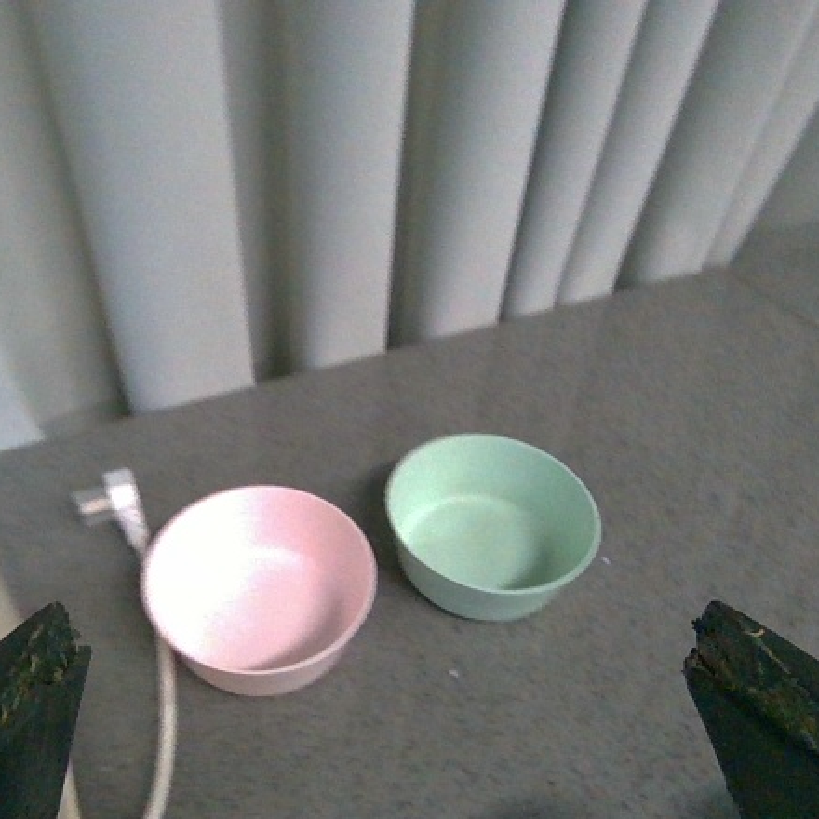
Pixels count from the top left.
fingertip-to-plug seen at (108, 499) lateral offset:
5.1 inches left
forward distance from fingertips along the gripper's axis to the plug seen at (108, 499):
12.1 inches
